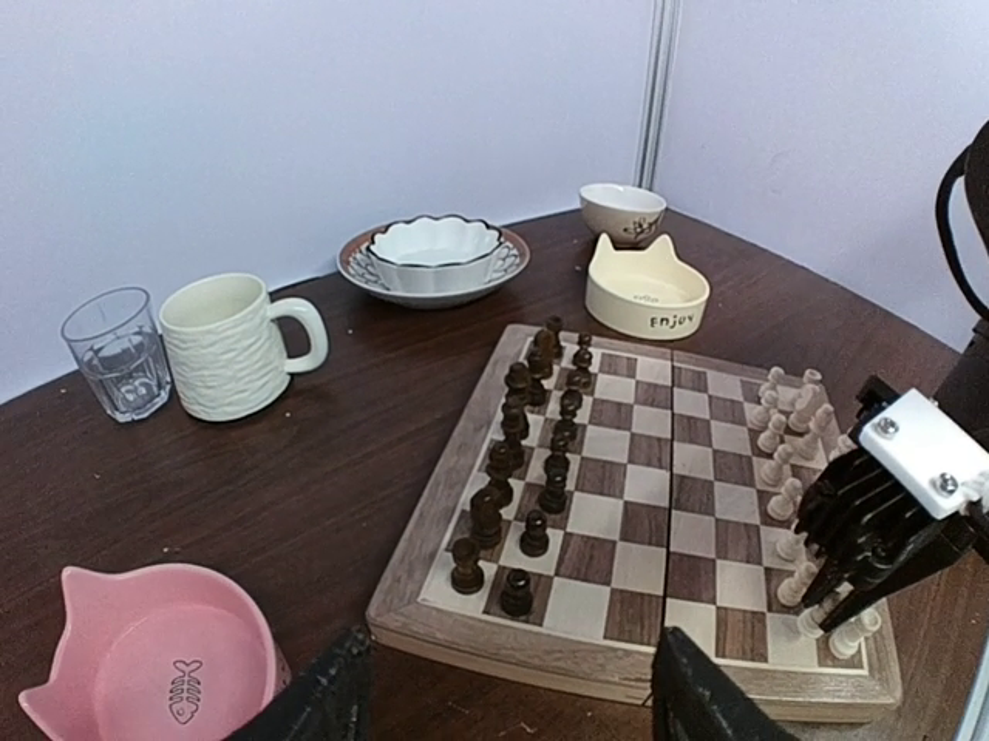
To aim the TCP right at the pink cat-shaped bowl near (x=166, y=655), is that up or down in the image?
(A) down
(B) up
(A) down
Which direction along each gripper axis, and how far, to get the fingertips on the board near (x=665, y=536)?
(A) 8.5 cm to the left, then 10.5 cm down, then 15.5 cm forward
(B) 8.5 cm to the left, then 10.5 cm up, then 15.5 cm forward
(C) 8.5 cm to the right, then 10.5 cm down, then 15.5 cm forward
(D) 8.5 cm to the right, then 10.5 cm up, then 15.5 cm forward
(C) 8.5 cm to the right, then 10.5 cm down, then 15.5 cm forward
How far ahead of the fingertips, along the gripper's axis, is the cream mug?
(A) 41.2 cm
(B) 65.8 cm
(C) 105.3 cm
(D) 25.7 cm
(D) 25.7 cm
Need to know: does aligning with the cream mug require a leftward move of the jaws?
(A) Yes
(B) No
(A) Yes
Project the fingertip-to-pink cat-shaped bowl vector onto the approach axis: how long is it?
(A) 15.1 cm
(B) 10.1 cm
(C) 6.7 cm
(C) 6.7 cm
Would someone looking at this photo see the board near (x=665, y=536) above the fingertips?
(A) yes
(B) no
(A) yes
